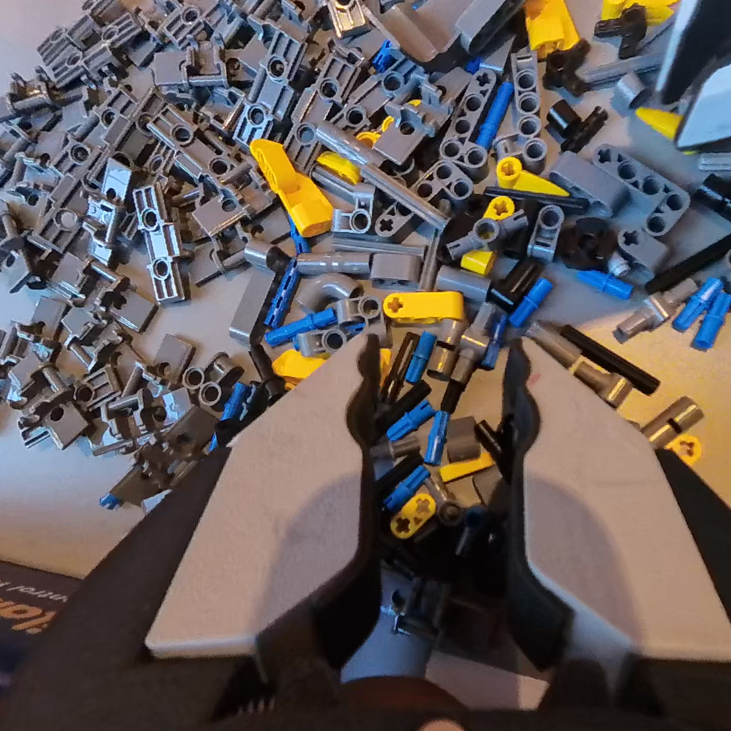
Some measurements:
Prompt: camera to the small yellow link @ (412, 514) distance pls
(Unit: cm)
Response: That's 15 cm.

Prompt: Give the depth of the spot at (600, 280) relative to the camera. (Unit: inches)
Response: Around 6 in.

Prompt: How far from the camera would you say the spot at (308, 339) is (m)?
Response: It's roughly 0.16 m from the lens.

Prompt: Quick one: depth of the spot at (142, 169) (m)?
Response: It's about 0.20 m away.

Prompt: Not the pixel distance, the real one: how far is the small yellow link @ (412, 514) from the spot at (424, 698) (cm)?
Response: 6 cm or so.

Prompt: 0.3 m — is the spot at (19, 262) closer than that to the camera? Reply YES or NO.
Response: YES

